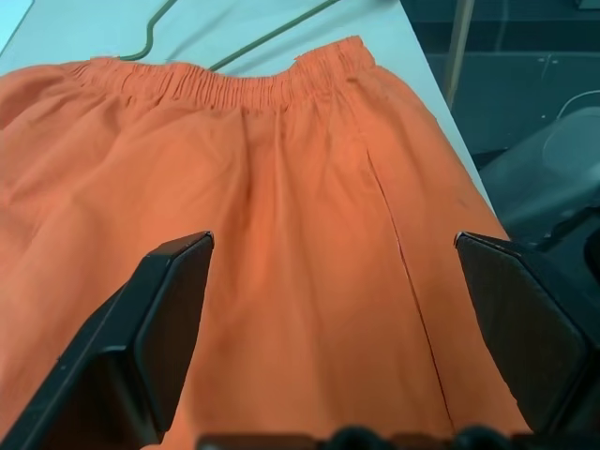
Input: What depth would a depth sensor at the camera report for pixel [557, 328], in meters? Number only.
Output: 0.064
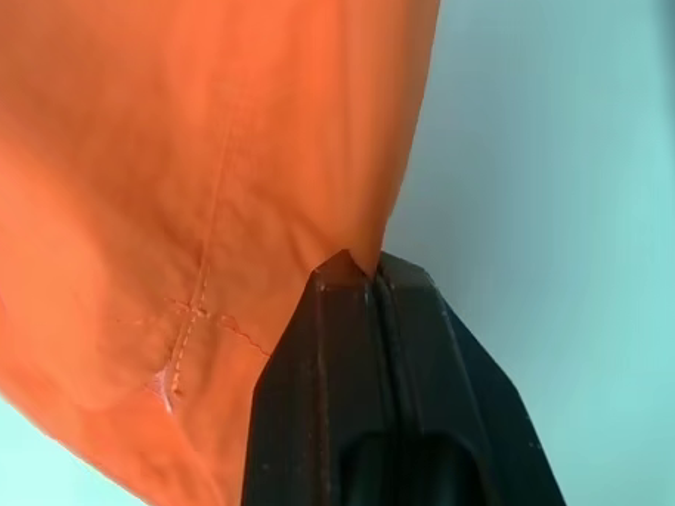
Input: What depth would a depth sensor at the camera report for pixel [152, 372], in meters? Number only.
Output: 0.109
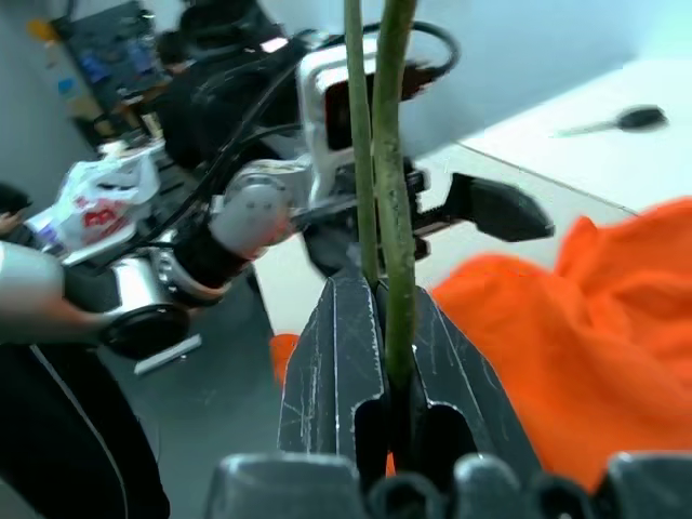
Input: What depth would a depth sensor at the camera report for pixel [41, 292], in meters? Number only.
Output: 0.284
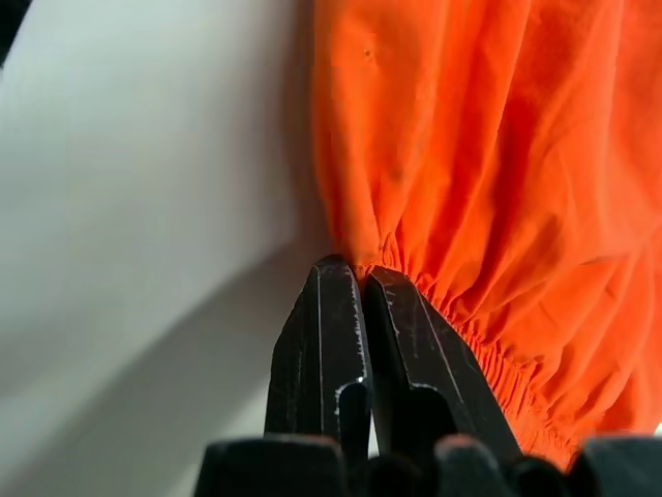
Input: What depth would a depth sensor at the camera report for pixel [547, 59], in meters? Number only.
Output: 0.103
